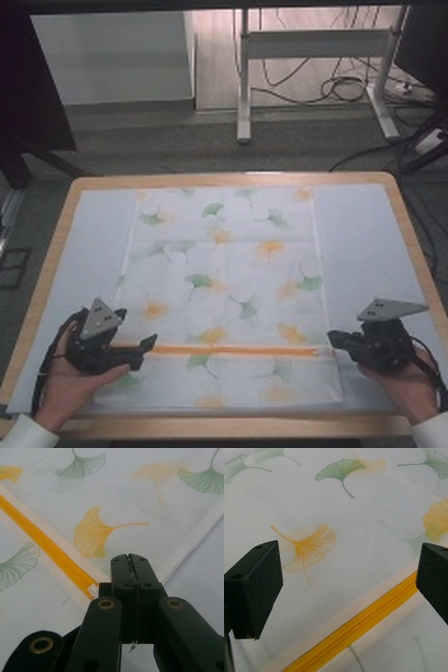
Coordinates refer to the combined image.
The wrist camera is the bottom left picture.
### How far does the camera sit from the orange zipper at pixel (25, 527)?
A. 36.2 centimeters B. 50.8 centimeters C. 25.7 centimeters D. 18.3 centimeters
D

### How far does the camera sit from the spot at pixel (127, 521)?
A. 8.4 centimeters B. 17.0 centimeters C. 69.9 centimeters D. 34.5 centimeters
B

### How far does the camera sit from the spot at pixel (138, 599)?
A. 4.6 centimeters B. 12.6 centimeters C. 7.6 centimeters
C

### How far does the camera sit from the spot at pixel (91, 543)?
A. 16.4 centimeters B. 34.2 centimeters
A

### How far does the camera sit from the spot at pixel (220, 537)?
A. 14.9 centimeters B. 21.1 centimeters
A

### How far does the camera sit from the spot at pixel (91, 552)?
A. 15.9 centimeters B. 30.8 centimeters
A

